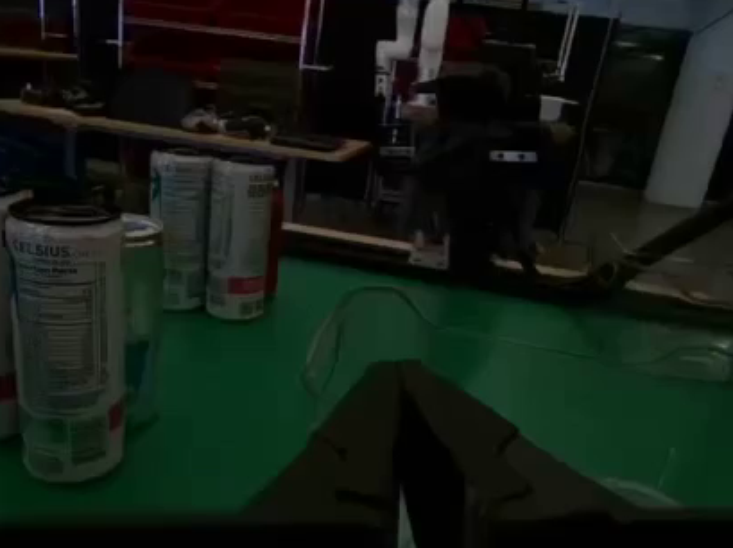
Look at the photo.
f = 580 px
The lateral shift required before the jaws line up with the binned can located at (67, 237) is 5.6 inches to the left.
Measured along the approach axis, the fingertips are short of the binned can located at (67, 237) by 6.9 inches.
